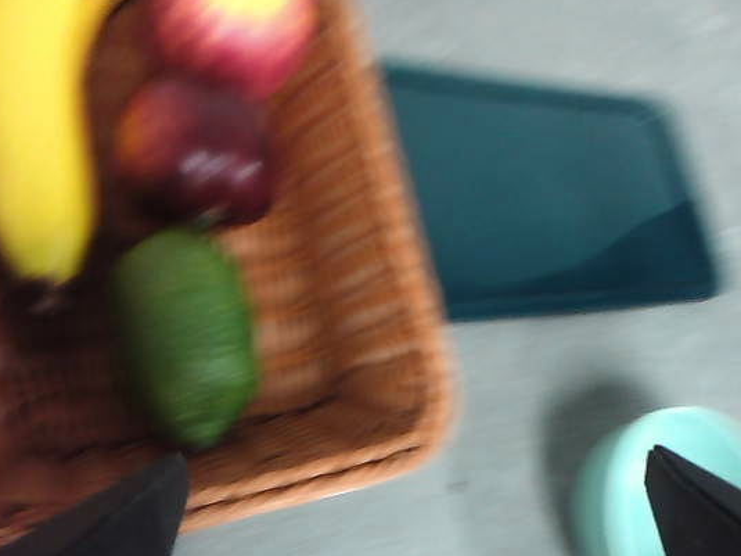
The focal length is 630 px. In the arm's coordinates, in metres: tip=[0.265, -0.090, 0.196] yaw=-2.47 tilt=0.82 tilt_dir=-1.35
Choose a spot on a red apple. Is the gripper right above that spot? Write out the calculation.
Red apple: pixel (237, 33)
Where the gripper would land: (282, 507)
Gap right in the image ≈ -0.036 m
Gap up in the image ≈ 0.189 m
Image right, in the arm's axes = (cos(yaw), sin(yaw)) = (cos(-2.47), sin(-2.47)) = (-0.783, -0.622)
Image up, in the arm's axes = (-sin(yaw), cos(yaw)) = (0.622, -0.783)
Move = gap right × image right + gap up × image up = -0.036 × (-0.783, -0.622) + 0.189 × (0.622, -0.783) = (0.146, -0.126) m
New position = tip + move = (0.265, -0.090) + (0.146, -0.126) = (0.411, -0.216) m
Length of the move = √(0.146² + (-0.126)²) = 0.193 m
Lined up (within 0.02 m)? 0.193 ≥ 0.02, so no
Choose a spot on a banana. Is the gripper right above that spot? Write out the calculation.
Banana: pixel (35, 29)
Where the gripper would land: (282, 507)
Gap right in the image ≈ -0.109 m
Gap up in the image ≈ 0.178 m
Image right, in the arm's axes = (cos(yaw), sin(yaw)) = (cos(-2.47), sin(-2.47)) = (-0.783, -0.622)
Image up, in the arm's axes = (-sin(yaw), cos(yaw)) = (0.622, -0.783)
Move = gap right × image right + gap up × image up = -0.109 × (-0.783, -0.622) + 0.178 × (0.622, -0.783) = (0.196, -0.072) m
New position = tip + move = (0.265, -0.090) + (0.196, -0.072) = (0.461, -0.162) m
Length of the move = √(0.196² + (-0.072)²) = 0.209 m
Lined up (within 0.02 m)? 0.209 ≥ 0.02, so no
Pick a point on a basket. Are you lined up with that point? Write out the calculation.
Basket: pixel (351, 411)
Where the gripper would land: (282, 507)
Gap right in the image ≈ 0.035 m
Gap up in the image ≈ 0.044 m
Image right, in the arm's axes = (cos(yaw), sin(yaw)) = (cos(-2.47), sin(-2.47)) = (-0.783, -0.622)
Image up, in the arm's axes = (-sin(yaw), cos(yaw)) = (0.622, -0.783)
Move = gap right × image right + gap up × image up = 0.035 × (-0.783, -0.622) + 0.044 × (0.622, -0.783) = (0.000, -0.056) m
New position = tip + move = (0.265, -0.090) + (0.000, -0.056) = (0.265, -0.146) m
Length of the move = √(0.000² + (-0.056)²) = 0.056 m
Lined up (within 0.02 m)? 0.056 ≥ 0.02, so no
